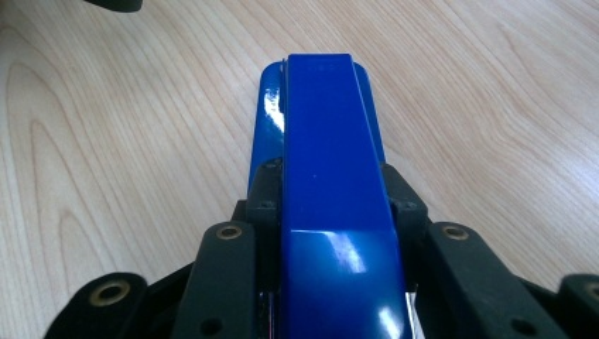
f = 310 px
From the camera, how far is the spot at (276,243)?
Options: 15 centimetres | 7 centimetres | 30 centimetres
=> 7 centimetres
Please tell me the depth of the spot at (499,48) as seen from the camera.
Options: 89 centimetres | 28 centimetres | 50 centimetres | 16 centimetres
=> 16 centimetres
quick q: the spot at (126,154) farther from cam than the spot at (417,310)?
Options: Yes | No
=> Yes
Which object, the spot at (390,137) or the spot at (512,283), has more distance to the camera?
Options: the spot at (390,137) | the spot at (512,283)
=> the spot at (390,137)
what is distance of the spot at (472,65) to the camera
Options: 4 centimetres | 8 centimetres | 28 centimetres | 15 centimetres
=> 15 centimetres
Quick check: how far is the spot at (417,310) from the spot at (472,65)?
Options: 13 centimetres | 3 centimetres | 6 centimetres | 28 centimetres
=> 13 centimetres
What's the spatial distance between the spot at (276,243) and the spot at (512,283)?
Options: 3 centimetres | 5 centimetres
=> 5 centimetres
